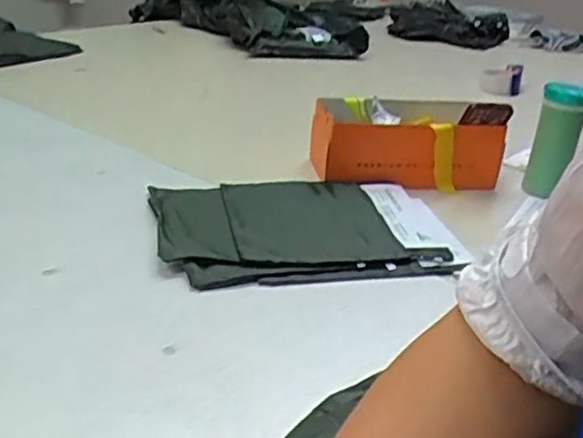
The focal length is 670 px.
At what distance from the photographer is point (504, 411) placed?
327 millimetres

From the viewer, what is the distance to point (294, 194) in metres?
1.079

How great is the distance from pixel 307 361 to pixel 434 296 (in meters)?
0.242

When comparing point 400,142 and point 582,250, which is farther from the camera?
point 400,142

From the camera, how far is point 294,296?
833 millimetres

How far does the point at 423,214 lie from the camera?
3.616 feet

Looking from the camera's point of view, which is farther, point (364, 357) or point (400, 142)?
point (400, 142)

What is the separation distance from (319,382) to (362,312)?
152 millimetres

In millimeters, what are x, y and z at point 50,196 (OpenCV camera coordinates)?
(-392, -36, 1071)

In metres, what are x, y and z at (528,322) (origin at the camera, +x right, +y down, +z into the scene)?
(0.112, 0.049, 0.323)

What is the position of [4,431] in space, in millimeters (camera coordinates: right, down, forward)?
(-245, 182, 559)

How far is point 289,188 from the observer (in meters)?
1.099

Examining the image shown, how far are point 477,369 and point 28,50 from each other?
5.950 ft

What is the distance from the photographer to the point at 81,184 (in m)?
1.122

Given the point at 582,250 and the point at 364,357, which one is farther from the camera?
the point at 364,357

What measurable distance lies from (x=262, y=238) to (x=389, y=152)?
15.20 inches

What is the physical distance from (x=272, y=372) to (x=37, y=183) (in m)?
0.600

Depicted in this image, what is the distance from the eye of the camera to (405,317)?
2.681 ft

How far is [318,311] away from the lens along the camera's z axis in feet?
2.648

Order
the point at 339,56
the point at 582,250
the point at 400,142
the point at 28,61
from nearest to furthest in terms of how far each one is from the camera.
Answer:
1. the point at 582,250
2. the point at 400,142
3. the point at 28,61
4. the point at 339,56

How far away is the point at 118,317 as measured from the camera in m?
0.754

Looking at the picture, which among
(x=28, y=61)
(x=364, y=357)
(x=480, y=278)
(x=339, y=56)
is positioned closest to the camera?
(x=480, y=278)

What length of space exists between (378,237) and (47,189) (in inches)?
21.54
